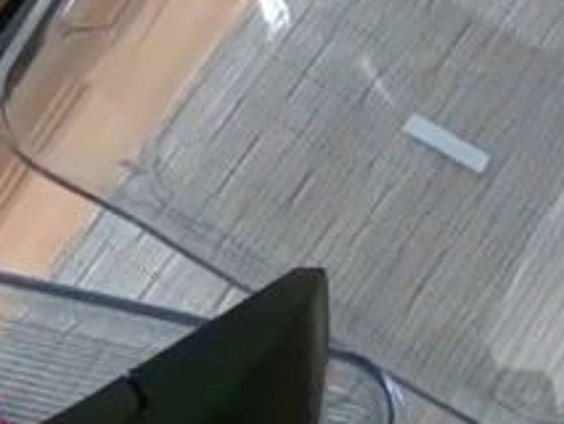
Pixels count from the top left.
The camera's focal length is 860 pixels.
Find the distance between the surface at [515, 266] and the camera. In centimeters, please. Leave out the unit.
36.3
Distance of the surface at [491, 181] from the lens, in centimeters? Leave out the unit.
37.1
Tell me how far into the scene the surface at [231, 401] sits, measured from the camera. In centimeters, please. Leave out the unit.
7.4
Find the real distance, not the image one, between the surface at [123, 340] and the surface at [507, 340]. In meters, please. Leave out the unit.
0.163
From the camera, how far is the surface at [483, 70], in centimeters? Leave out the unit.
38.1
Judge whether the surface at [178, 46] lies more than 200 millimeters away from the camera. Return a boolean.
True
